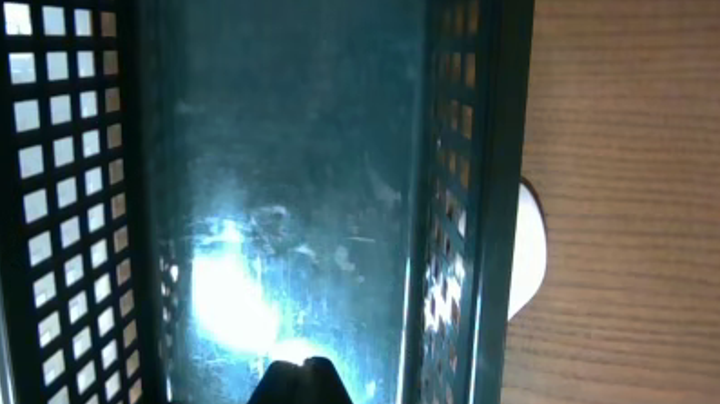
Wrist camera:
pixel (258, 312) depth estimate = 8.8in.
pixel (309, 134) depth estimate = 8.1in.
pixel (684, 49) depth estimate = 8.0in.
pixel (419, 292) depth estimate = 8.4in.
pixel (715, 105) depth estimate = 8.2in.
